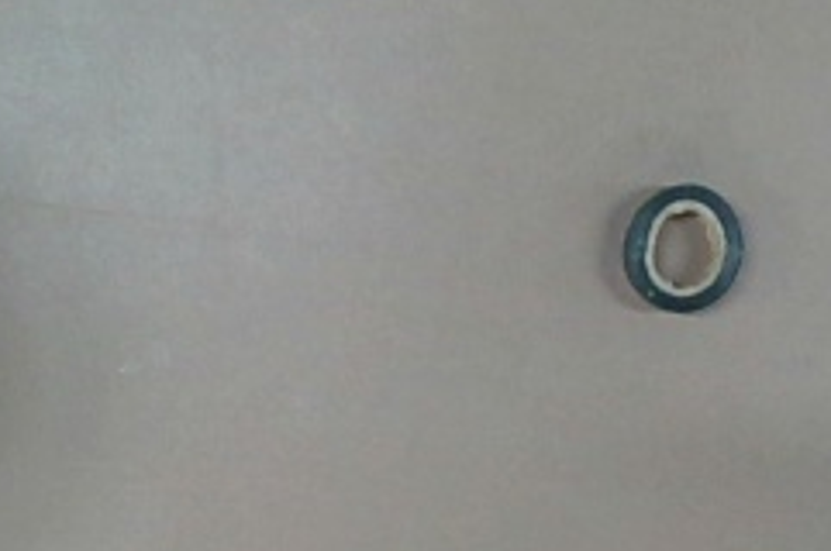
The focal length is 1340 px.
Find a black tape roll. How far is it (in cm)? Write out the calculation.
Pixel: (687, 201)
Endpoints: (684, 184), (684, 311)
Apparent size = 311 - 184 = 127 px
Real size ≈ 5.5 cm
Distance from the camera = focal length * real size / apparent size = 1340 * 5.5 / 127 = 58.0 cm
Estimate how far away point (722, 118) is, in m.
0.587
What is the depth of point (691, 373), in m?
0.602
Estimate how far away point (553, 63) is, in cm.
58.3
